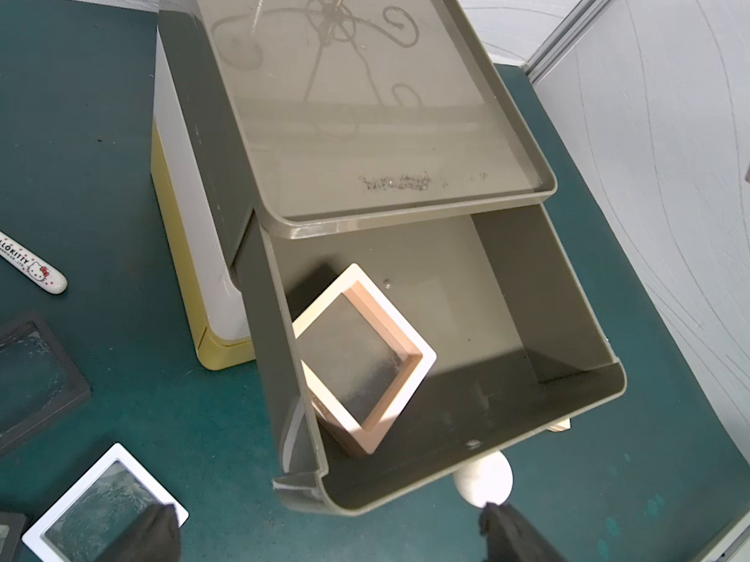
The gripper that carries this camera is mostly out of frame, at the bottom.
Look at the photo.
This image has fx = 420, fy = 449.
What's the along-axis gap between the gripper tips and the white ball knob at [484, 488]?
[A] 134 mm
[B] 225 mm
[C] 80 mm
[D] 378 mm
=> C
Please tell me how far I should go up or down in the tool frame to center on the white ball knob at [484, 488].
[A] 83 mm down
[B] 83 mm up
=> A
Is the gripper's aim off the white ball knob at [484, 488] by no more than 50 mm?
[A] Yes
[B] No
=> B
